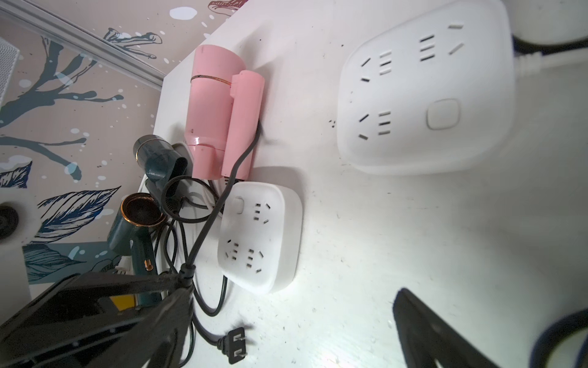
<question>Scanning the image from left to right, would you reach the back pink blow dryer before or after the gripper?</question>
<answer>Before.</answer>
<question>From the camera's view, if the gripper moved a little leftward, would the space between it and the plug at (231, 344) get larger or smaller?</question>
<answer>Smaller.</answer>
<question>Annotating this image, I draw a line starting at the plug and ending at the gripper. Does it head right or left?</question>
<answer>Right.</answer>
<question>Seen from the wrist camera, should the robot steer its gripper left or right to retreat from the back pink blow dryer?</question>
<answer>Right.</answer>
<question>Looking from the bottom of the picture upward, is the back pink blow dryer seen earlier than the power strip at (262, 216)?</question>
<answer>No.</answer>
